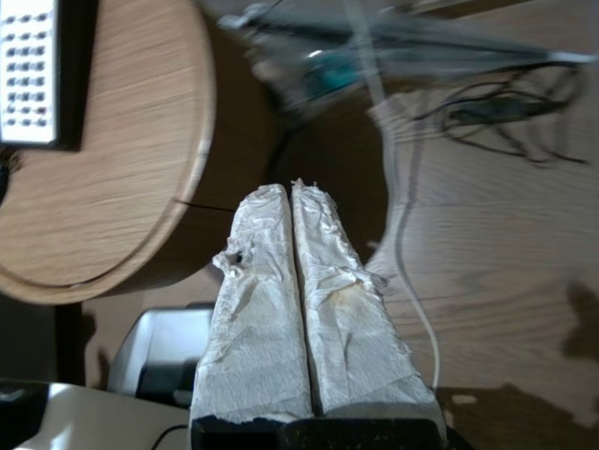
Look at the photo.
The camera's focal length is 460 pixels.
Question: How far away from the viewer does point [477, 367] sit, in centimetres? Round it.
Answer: 92

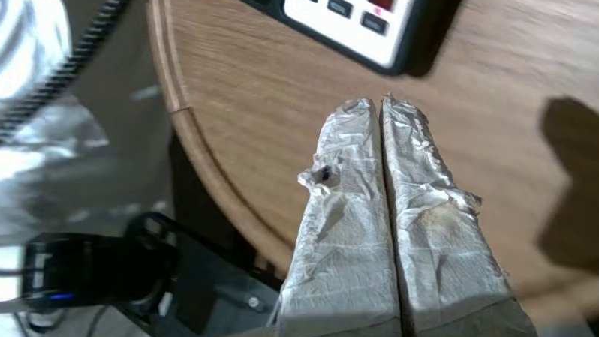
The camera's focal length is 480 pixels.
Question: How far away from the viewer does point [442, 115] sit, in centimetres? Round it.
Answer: 26

